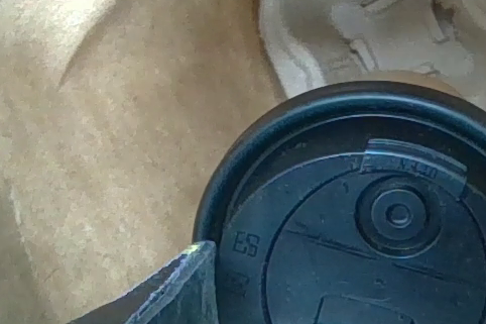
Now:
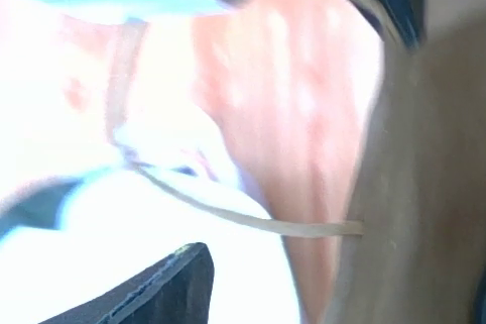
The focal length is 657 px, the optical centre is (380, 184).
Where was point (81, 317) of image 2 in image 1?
on the gripper
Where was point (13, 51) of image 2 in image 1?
out of view
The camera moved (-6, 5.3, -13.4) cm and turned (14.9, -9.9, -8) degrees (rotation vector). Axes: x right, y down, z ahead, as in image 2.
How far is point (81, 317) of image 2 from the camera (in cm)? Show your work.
Match in image 1: it moves with the camera, so can't triangulate
Depth ≈ 10.1 cm
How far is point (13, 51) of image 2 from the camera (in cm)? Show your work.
Match in image 1: out of view, so can't triangulate
Depth ≈ 74.1 cm
